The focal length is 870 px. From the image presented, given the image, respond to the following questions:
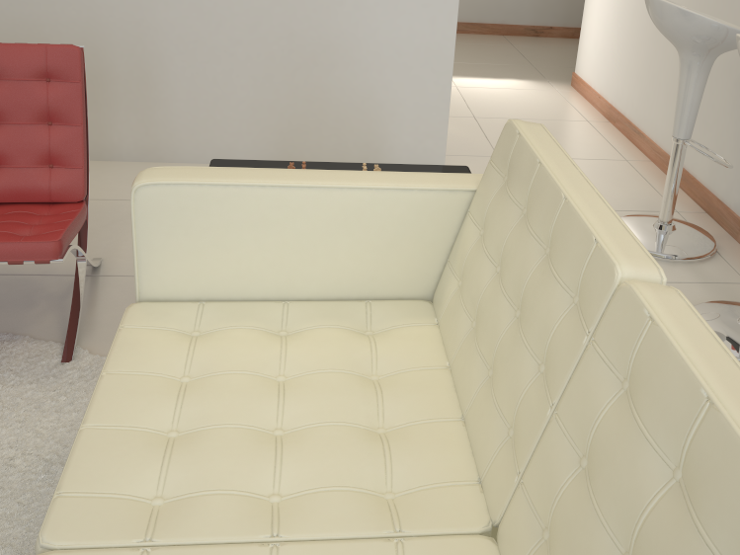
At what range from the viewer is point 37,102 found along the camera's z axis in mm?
2785

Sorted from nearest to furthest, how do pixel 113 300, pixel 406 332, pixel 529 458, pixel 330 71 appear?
1. pixel 529 458
2. pixel 406 332
3. pixel 113 300
4. pixel 330 71

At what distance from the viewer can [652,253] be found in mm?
3484

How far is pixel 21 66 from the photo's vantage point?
2752mm

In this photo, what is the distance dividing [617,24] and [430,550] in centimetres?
437

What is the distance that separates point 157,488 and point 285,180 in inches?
29.9

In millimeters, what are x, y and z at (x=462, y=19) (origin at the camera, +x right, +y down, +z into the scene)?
(796, -2216, 7334)

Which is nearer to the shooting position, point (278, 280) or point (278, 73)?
point (278, 280)

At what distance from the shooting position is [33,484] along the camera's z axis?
217 centimetres

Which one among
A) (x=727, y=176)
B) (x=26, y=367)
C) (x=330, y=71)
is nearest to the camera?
(x=26, y=367)

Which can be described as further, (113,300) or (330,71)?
(330,71)

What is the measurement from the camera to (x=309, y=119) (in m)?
4.13

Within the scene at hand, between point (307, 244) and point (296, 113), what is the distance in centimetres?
217

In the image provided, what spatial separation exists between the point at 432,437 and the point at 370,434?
12cm

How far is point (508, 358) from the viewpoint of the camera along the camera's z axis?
1.58 m

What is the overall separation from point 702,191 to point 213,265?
273 cm

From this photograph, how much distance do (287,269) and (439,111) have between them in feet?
7.40

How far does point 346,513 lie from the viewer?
149 cm

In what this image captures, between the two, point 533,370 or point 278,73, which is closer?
point 533,370

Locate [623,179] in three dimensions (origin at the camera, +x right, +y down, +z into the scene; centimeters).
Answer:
(127, -49, 431)

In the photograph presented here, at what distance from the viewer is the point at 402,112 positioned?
4137 millimetres

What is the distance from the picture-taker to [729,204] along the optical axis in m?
3.77

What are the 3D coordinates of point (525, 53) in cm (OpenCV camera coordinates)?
(123, -177, 679)
